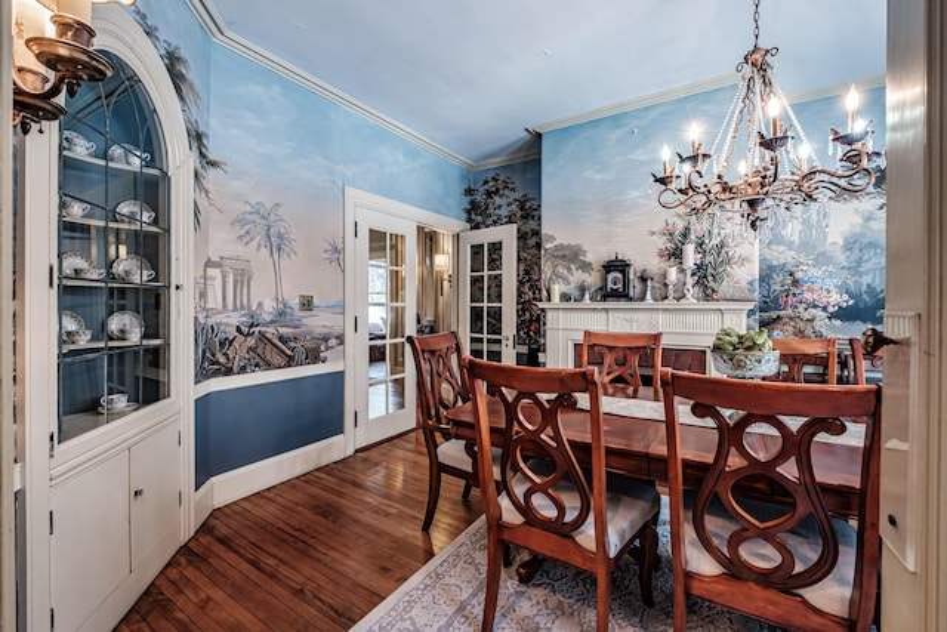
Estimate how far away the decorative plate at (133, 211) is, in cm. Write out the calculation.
Edges: (115, 208), (155, 216)
True span ≈ 18.3 cm
Apparent span = √((155 - 115)² + (216 - 208)²) = 41 px
Focal length ≈ 410 px
Distance from the camera = focal length × true span / apparent span = 410 × 18.3 / 41 = 183.0 cm
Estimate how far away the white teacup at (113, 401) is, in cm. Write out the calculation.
Edges: (99, 405), (131, 403)
True span ≈ 13.0 cm
Apparent span = √((131 - 99)² + (405 - 403)²) = 32 px
Distance from the camera = focal length × true span / apparent span = 410 × 13.0 / 32 = 166.6 cm
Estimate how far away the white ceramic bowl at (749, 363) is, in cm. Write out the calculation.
Edges: (712, 364), (779, 364)
True span ≈ 25.8 cm
Apparent span = 779 - 712 = 67 px
Distance from the camera = focal length × true span / apparent span = 410 × 25.8 / 67 = 157.9 cm
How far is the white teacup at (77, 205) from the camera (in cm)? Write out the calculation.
Edges: (60, 201), (90, 211)
True span ≈ 11.4 cm
Apparent span = √((90 - 60)² + (211 - 201)²) = 32 px
Distance from the camera = focal length × true span / apparent span = 410 × 11.4 / 32 = 146.1 cm
